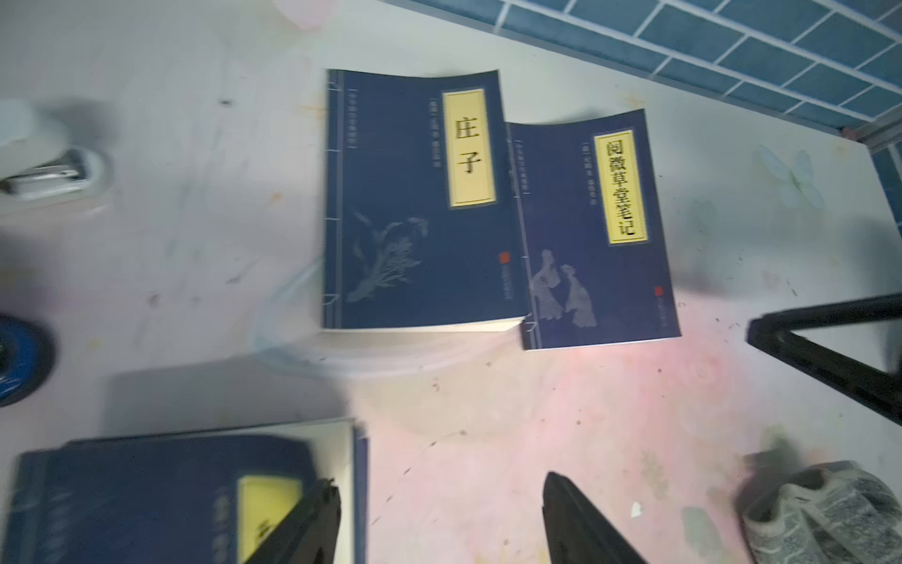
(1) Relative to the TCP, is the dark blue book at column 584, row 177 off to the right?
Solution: yes
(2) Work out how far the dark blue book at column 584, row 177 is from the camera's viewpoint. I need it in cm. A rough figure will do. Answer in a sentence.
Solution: The range from the camera to the dark blue book at column 584, row 177 is 27 centimetres.
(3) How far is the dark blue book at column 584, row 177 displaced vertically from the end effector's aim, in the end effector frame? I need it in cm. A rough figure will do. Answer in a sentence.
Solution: The vertical component of the dark blue book at column 584, row 177's offset from the gripper axis, in the wrist image, is 5 centimetres up.
